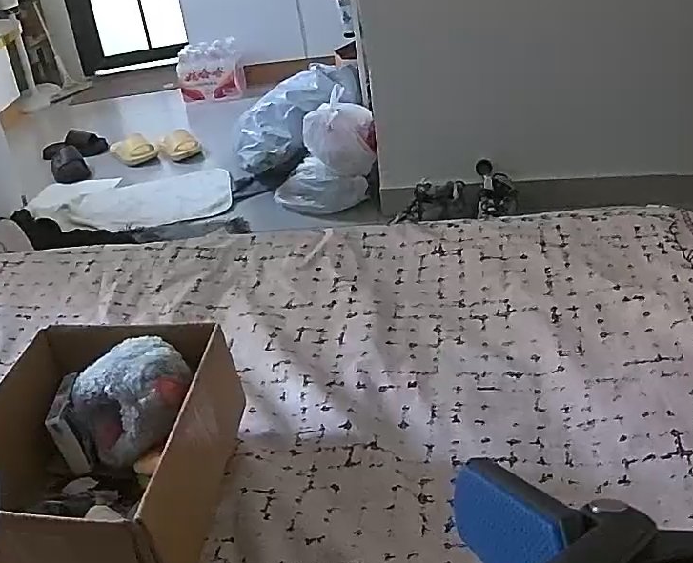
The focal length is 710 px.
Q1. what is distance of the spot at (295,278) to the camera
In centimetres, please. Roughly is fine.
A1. 76cm.

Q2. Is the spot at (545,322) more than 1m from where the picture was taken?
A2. No.

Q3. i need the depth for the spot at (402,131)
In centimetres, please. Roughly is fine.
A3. 175cm.

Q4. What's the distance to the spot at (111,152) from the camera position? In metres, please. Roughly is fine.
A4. 2.40m.

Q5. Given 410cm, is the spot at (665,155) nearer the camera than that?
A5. Yes.

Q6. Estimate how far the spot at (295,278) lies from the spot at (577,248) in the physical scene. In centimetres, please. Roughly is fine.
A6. 30cm.

